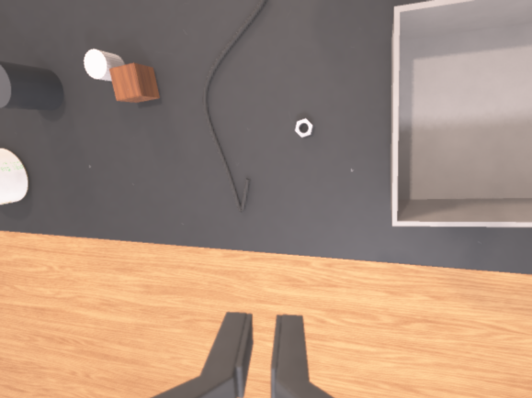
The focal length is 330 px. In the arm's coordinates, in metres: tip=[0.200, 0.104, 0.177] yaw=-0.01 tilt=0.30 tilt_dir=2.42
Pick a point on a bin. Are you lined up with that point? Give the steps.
Bin: pixel (490, 114)
Where the gripper would land: (347, 190)
Gap right in the picture ≈ 0.120 m
Gap up in the picture ≈ 0.081 m
Picture right, in the arm's axes = (cos(yaw), sin(yaw)) = (cos(-0.01), sin(-0.01)) = (1.000, -0.010)
Picture up, in the arm's axes = (-sin(yaw), cos(yaw)) = (0.010, 1.000)
Move = gap right * picture right + gap up * picture up = 0.120 * (1.000, -0.010) + 0.081 * (0.010, 1.000) = (0.121, 0.080) m
Target = tip + move = (0.200, 0.104) + (0.121, 0.080) = (0.321, 0.184) m
Distance to move = sqrt(0.121^2 + 0.080^2) = 0.145 m
Lined up (within 0.02 m)? 0.145 >= 0.02, so no
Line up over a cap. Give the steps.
Cap: pixel (101, 63)
Where the gripper would land: (347, 190)
Gap right in the picture ≈ -0.268 m
Gap up in the picture ≈ 0.119 m
Picture right, in the arm's axes = (cos(yaw), sin(yaw)) = (cos(-0.01), sin(-0.01)) = (1.000, -0.010)
Picture up, in the arm's axes = (-sin(yaw), cos(yaw)) = (0.010, 1.000)
Move = gap right * picture right + gap up * picture up = -0.268 * (1.000, -0.010) + 0.119 * (0.010, 1.000) = (-0.267, 0.122) m
Target = tip + move = (0.200, 0.104) + (-0.267, 0.122) = (-0.067, 0.226) m
Distance to move = sqrt((-0.267)^2 + 0.122^2) = 0.294 m
Lined up before the move (within 0.02 m)? 0.294 >= 0.02, so no
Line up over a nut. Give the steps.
Nut: pixel (299, 125)
Where the gripper would land: (347, 190)
Gap right in the picture ≈ -0.054 m
Gap up in the picture ≈ 0.064 m
Picture right, in the arm's axes = (cos(yaw), sin(yaw)) = (cos(-0.01), sin(-0.01)) = (1.000, -0.010)
Picture up, in the arm's axes = (-sin(yaw), cos(yaw)) = (0.010, 1.000)
Move = gap right * picture right + gap up * picture up = -0.054 * (1.000, -0.010) + 0.064 * (0.010, 1.000) = (-0.053, 0.065) m
Target = tip + move = (0.200, 0.104) + (-0.053, 0.065) = (0.147, 0.169) m
Distance to move = sqrt((-0.053)^2 + 0.065^2) = 0.084 m
Lined up before the move (within 0.02 m)? 0.084 >= 0.02, so no
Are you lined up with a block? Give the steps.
Block: pixel (134, 82)
Where the gripper would land: (347, 190)
Gap right in the picture ≈ -0.225 m
Gap up in the picture ≈ 0.101 m
Picture right, in the arm's axes = (cos(yaw), sin(yaw)) = (cos(-0.01), sin(-0.01)) = (1.000, -0.010)
Picture up, in the arm's axes = (-sin(yaw), cos(yaw)) = (0.010, 1.000)
Move = gap right * picture right + gap up * picture up = -0.225 * (1.000, -0.010) + 0.101 * (0.010, 1.000) = (-0.224, 0.103) m
Target = tip + move = (0.200, 0.104) + (-0.224, 0.103) = (-0.024, 0.207) m
Distance to move = sqrt((-0.224)^2 + 0.103^2) = 0.247 m
Lined up (within 0.02 m)? 0.247 >= 0.02, so no
